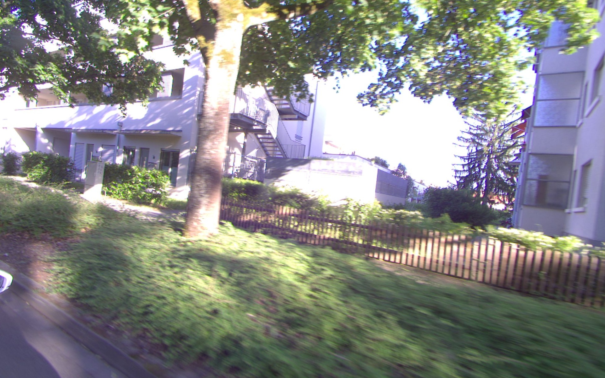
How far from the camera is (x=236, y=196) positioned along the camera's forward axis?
9.45 m

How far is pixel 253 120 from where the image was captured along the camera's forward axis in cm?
1559

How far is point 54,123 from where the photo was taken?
2475cm

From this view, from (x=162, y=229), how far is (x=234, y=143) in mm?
14576

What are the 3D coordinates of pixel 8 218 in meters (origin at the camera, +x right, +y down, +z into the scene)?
(-5.33, 0.37, 5.61)

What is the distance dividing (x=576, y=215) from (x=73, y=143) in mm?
29078

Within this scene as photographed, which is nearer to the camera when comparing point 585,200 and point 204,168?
point 204,168

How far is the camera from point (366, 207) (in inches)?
428

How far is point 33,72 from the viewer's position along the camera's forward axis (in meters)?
10.2

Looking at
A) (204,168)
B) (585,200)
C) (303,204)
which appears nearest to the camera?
(204,168)

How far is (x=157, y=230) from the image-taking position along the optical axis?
470 centimetres

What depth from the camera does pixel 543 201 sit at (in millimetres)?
12263

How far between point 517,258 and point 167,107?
17195 mm

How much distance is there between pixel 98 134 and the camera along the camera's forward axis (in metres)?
21.0

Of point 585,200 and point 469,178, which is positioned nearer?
point 585,200

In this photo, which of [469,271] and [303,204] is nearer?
[469,271]

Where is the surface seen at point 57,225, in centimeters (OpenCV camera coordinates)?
(-437, 48, 551)

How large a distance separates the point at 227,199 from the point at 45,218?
4.54m

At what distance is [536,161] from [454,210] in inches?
435

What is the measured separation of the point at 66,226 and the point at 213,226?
3252 millimetres

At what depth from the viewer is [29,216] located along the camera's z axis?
5.84m

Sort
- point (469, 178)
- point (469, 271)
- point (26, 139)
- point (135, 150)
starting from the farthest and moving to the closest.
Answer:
point (469, 178), point (26, 139), point (135, 150), point (469, 271)

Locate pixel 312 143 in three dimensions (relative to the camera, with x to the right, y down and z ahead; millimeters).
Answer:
(714, -4419, 26269)
